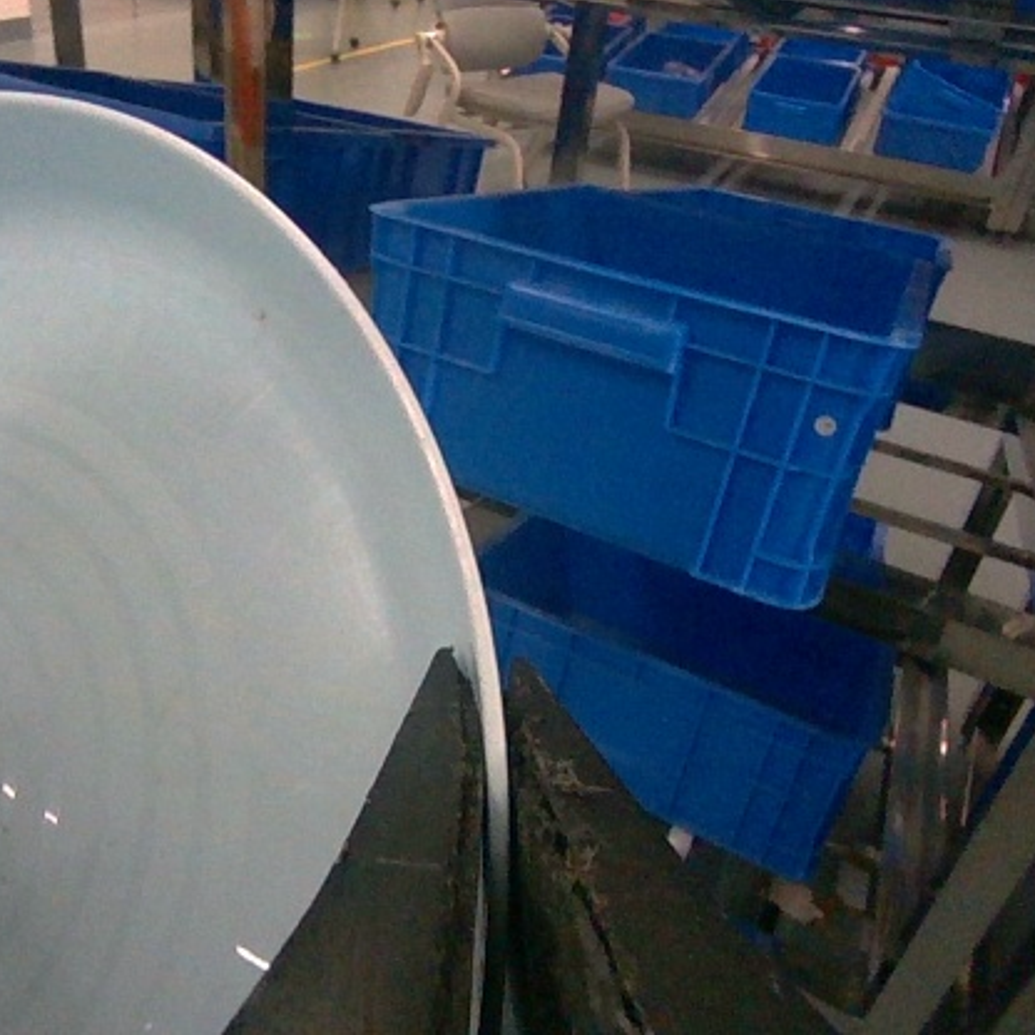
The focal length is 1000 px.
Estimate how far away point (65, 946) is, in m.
0.115
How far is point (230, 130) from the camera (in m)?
0.768
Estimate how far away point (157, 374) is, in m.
0.128
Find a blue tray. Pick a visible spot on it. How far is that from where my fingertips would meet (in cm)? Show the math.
Where the fingertips would meet: pixel (472, 684), depth ≈ 10.1 cm
Blue tray: pixel (660, 374), depth ≈ 56.1 cm
Ahead = object depth − fingertip depth = 56.1 − 10.1 = 46.0 cm
Right of the fingertips ≈ 14.7 cm
Down from the fingertips ≈ -7.0 cm
Total distance = √(ahead² + right² + down²) = √(46.0² + 14.7² + (-7.0)²) = 48.8 cm
